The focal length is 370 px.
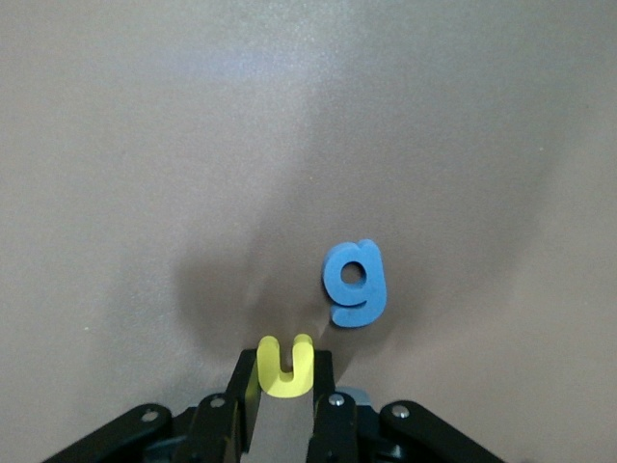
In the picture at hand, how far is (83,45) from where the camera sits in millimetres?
135

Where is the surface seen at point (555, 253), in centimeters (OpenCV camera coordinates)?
(10.5, 0.9, 15.8)

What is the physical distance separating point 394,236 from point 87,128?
0.415ft

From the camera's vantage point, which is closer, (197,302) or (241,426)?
(241,426)

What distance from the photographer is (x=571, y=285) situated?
0.160 meters

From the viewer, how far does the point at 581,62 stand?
14.6cm

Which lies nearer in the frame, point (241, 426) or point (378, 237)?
point (241, 426)

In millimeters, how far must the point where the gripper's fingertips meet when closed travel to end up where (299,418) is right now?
23

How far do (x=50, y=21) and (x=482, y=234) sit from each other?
0.184 meters

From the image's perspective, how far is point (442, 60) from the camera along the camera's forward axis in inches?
5.63

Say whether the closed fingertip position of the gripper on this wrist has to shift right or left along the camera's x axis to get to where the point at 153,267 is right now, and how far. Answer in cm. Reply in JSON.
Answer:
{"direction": "left", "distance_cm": 5.2}

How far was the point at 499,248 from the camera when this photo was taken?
15.6 cm

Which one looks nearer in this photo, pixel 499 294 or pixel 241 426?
pixel 241 426

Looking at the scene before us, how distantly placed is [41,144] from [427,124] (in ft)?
0.486

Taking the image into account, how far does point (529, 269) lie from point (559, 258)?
0.014 meters

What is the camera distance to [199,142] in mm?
143

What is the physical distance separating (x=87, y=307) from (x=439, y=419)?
0.137 meters

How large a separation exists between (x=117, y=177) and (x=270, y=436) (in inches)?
5.02

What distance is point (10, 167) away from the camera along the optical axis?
14.0 cm

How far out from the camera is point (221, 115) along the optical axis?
0.142 m

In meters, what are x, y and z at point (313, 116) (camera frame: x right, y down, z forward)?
(0.001, -0.045, 0.144)

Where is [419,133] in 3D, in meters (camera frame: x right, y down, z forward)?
(0.043, -0.039, 0.147)

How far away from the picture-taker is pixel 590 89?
148 millimetres

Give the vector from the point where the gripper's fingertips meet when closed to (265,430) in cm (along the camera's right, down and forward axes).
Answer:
(-0.9, 2.8, 0.0)

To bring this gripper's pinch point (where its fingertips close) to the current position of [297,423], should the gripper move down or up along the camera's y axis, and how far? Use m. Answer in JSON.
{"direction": "down", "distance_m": 0.025}
